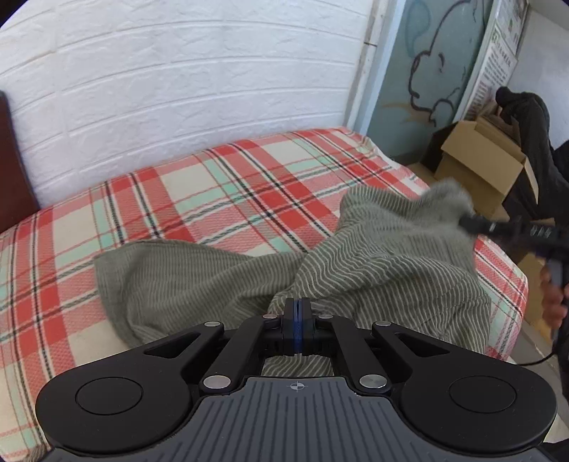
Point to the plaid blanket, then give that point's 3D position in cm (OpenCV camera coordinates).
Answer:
(177, 185), at (-18.3, -8.6, 38.6)

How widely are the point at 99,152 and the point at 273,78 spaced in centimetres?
38.0

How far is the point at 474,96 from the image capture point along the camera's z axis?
3.598 feet

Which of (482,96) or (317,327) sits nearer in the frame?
(317,327)

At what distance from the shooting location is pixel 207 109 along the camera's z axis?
458 mm

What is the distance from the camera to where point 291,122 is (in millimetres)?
617

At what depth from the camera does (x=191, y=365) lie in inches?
2.63

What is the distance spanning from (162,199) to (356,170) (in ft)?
1.168

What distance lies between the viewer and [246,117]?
0.530 metres

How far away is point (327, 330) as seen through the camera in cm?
9.6

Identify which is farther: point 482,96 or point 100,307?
point 482,96

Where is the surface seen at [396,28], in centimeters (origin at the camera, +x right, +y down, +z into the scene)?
(28.0, -58.0, 52.1)

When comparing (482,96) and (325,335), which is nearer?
(325,335)

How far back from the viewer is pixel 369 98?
672 millimetres

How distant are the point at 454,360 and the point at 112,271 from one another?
0.321 meters

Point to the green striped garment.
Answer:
(213, 277)

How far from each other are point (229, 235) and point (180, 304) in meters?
0.127

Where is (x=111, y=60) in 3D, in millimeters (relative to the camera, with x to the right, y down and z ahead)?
(-285, -280, 270)

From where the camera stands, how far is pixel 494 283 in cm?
34.8
